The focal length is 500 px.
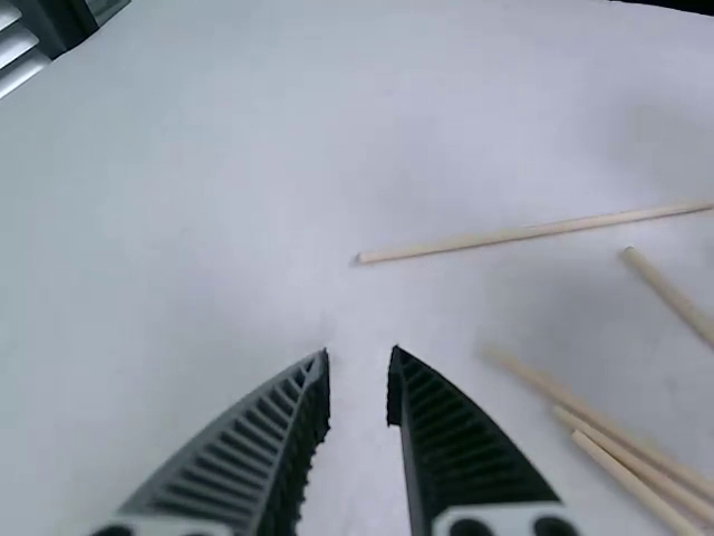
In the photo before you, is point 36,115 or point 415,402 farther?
point 36,115

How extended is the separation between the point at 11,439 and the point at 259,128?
222 mm

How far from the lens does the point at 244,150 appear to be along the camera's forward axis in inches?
12.83

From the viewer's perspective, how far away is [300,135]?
326 millimetres

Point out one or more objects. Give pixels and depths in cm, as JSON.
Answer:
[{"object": "lone chopstick", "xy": [534, 231], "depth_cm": 25.4}]

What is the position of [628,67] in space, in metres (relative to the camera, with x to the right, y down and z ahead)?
(0.166, -0.124, 0.310)

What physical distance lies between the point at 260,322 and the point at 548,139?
191 mm

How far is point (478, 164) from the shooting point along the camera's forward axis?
0.29 metres

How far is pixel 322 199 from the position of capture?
29.2 cm

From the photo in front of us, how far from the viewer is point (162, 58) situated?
1.324 feet

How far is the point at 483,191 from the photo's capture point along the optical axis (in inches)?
10.83

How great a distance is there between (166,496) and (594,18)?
38.4 centimetres

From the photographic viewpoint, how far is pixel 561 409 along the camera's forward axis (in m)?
0.20

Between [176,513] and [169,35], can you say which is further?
[169,35]

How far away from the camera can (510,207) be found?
0.873 ft

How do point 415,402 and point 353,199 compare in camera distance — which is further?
point 353,199

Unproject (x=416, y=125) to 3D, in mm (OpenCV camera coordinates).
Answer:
(36, -90, 314)
